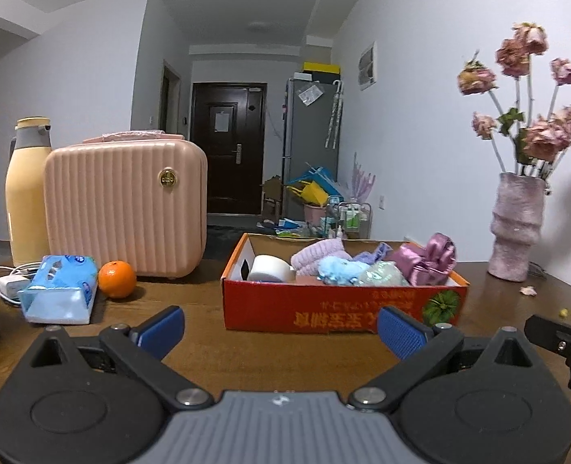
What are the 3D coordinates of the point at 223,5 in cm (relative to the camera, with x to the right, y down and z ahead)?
(-68.3, -252.5, 264.6)

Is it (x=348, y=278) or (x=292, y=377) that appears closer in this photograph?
(x=292, y=377)

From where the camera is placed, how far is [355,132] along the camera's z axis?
2.487m

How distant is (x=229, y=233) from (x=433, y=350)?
1.282 metres

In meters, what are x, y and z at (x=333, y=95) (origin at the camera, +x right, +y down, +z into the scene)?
(0.494, -1.393, 2.856)

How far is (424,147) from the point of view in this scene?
1.368 m

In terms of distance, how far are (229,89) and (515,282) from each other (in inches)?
183.32

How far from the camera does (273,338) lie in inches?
13.90

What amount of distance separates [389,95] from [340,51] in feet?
5.099

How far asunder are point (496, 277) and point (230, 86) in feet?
15.177

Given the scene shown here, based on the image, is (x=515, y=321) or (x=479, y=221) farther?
(x=479, y=221)

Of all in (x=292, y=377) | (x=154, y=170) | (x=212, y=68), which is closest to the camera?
(x=292, y=377)

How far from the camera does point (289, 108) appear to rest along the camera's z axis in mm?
2865

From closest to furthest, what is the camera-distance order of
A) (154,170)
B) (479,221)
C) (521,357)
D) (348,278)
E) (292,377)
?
(521,357) → (292,377) → (348,278) → (154,170) → (479,221)

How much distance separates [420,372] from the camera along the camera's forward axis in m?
0.068

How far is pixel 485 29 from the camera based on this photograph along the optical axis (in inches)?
29.97

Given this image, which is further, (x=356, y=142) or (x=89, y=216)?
(x=356, y=142)

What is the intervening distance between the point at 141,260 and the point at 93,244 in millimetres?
97

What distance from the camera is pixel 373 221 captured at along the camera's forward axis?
6.746 feet

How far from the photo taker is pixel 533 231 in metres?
0.498

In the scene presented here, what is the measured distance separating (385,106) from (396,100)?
0.171m

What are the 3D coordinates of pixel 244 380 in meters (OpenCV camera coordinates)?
(-0.040, 0.148, 0.275)

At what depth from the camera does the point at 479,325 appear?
376mm
